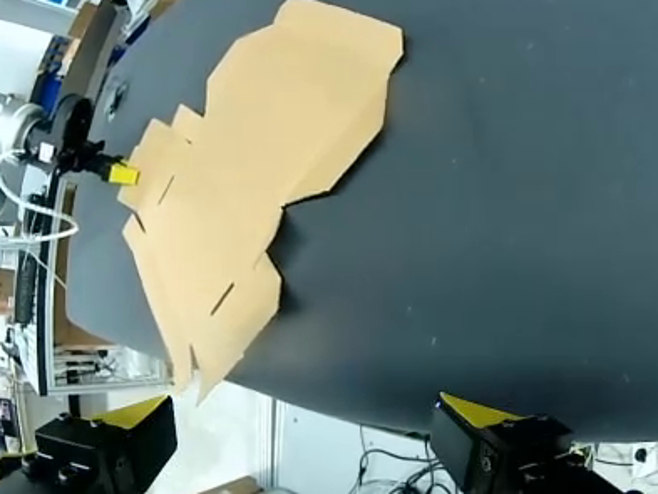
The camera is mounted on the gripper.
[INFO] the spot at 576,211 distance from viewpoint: 168 mm.
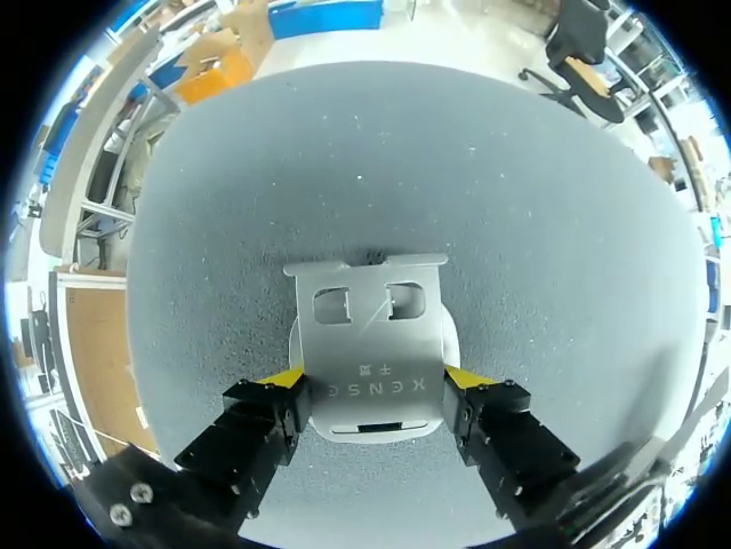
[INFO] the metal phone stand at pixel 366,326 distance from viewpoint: 100 mm.
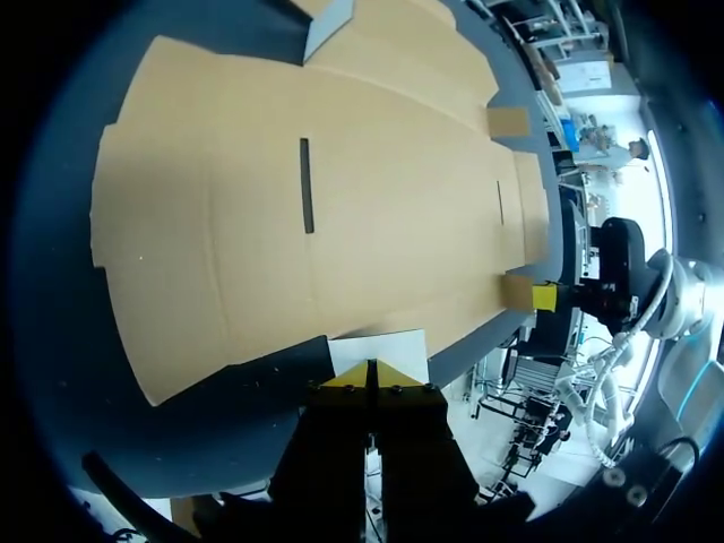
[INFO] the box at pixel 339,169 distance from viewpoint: 104 mm.
